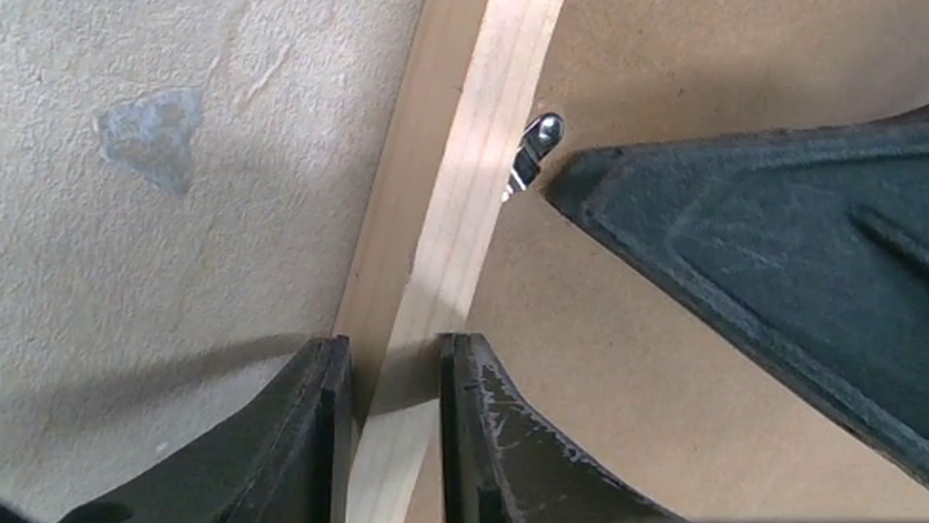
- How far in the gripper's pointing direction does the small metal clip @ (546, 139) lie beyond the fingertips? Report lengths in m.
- 0.036 m
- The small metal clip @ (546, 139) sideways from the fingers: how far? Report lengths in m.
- 0.028 m right
